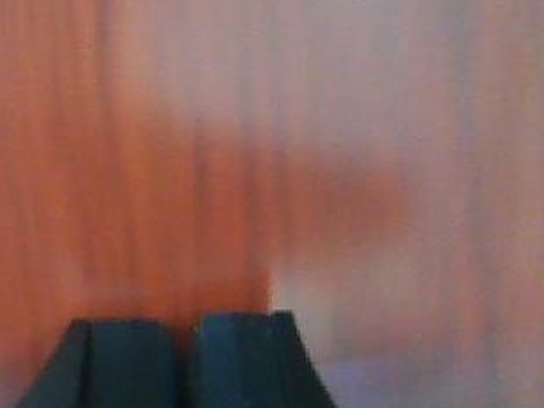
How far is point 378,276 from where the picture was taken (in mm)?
127

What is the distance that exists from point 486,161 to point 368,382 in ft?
0.12

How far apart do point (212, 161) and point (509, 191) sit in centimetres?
4.3

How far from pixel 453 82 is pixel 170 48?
39 millimetres

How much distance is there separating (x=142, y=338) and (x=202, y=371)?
1.1 centimetres

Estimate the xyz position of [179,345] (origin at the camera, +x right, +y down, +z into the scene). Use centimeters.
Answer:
(-1.3, 1.9, 11.8)

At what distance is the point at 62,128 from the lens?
4.37 inches

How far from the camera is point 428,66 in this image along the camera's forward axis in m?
0.12

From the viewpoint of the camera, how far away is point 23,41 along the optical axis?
0.351ft

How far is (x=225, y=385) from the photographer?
0.314 ft

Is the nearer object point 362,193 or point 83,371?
point 83,371

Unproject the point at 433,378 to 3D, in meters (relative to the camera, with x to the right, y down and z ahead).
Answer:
(0.023, 0.025, 0.134)

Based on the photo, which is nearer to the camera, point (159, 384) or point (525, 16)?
point (159, 384)

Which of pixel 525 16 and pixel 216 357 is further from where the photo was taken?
pixel 525 16

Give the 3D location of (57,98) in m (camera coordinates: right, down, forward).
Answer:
(-0.028, -0.014, 0.110)

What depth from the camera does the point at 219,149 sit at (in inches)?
4.58

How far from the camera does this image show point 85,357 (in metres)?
0.10

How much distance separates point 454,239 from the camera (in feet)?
0.42

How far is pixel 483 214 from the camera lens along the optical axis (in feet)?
0.42

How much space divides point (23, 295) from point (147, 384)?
27 millimetres

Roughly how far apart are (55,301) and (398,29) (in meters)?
0.06
